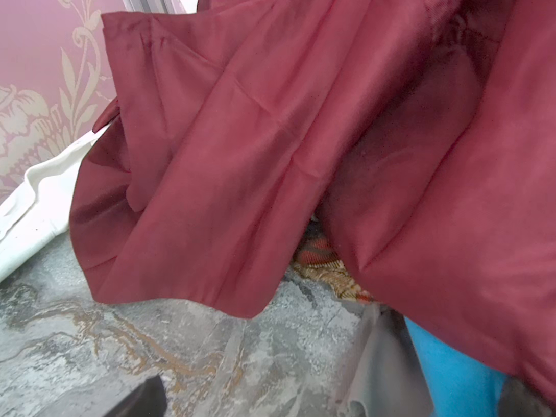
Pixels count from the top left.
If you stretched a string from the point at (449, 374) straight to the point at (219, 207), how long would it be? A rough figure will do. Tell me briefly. Somewhere around 0.12 m.
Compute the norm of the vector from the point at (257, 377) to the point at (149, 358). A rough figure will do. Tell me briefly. Around 0.05 m, point to point.
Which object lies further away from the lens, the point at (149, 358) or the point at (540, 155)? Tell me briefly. The point at (149, 358), I'd say.
